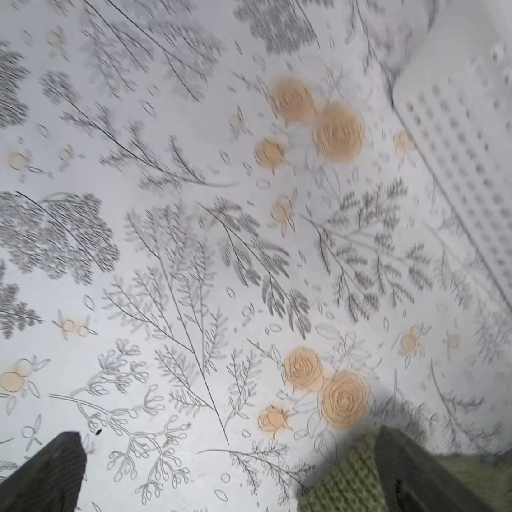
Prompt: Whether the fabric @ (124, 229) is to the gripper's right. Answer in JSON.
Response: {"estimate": false}

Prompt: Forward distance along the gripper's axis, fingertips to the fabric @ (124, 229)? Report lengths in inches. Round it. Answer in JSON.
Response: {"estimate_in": 5}

